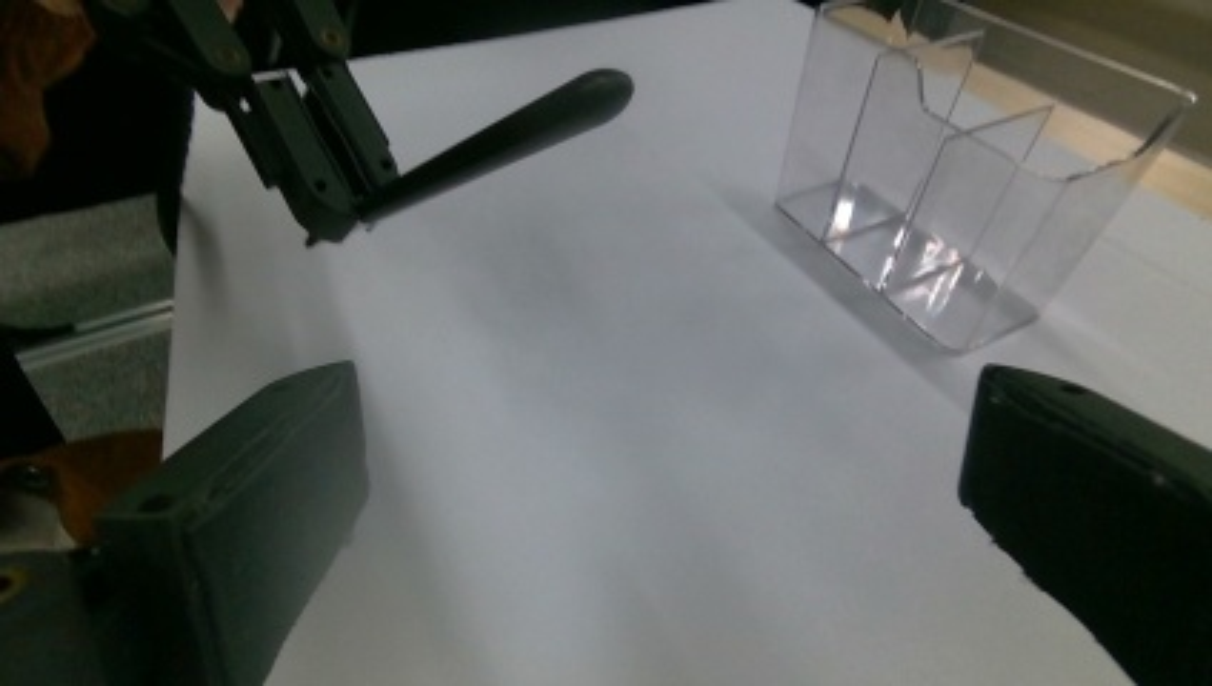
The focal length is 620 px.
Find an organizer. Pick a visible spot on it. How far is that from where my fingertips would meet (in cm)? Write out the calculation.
Where the fingertips would meet: pixel (654, 378), depth: about 11.2 cm
Organizer: pixel (973, 147), depth: about 21.7 cm
Ahead = object depth - fingertip depth = 21.7 - 11.2 = 10.5 cm
Right of the fingertips: about 12.1 cm
Down from the fingertips: about -7.5 cm
Total distance = sqrt(ahead^2 + right^2 + down^2) = sqrt(10.5^2 + 12.1^2 + (-7.5)^2) = 17.7 cm
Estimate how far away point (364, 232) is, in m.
0.323
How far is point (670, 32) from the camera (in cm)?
50.1
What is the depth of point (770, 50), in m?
0.478
